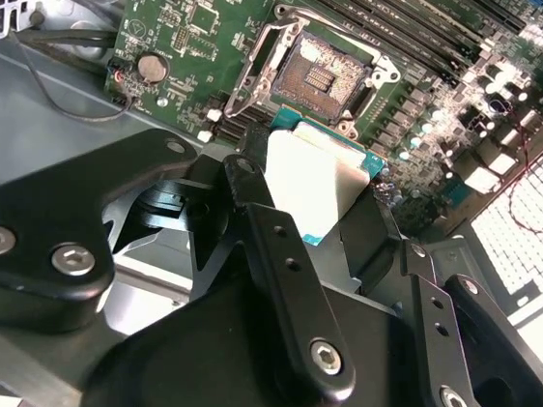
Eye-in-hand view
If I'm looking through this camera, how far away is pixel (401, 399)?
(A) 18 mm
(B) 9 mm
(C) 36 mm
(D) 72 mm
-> D
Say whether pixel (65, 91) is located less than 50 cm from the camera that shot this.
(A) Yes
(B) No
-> A
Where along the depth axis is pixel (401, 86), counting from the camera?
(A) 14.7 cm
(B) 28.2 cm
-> B
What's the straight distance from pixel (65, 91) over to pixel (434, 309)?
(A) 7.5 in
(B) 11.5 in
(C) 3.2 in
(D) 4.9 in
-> B
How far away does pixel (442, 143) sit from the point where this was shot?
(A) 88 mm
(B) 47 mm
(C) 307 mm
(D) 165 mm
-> C
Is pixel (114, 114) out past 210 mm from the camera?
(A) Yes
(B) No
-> A
